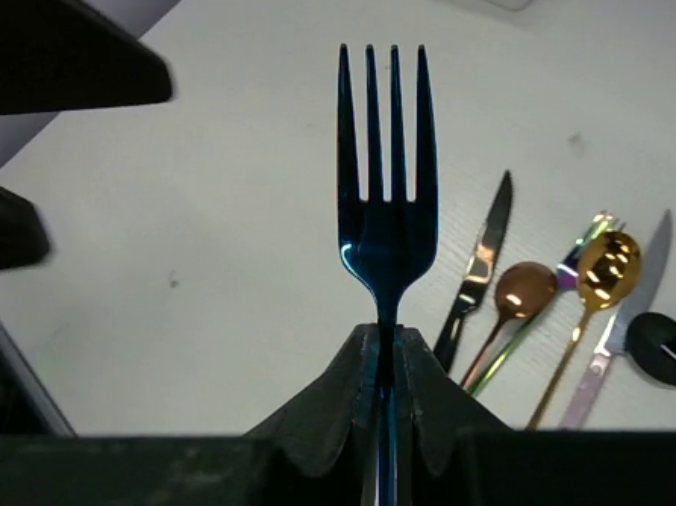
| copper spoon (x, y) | (525, 293) |
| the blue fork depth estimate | 14.3 centimeters. |
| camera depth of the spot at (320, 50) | 59.1 centimeters. |
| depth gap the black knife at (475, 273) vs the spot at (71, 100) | 24.0 centimeters. |
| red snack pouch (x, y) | Not in this picture. |
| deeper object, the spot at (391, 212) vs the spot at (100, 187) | The spot at (100, 187). |
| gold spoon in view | Yes. |
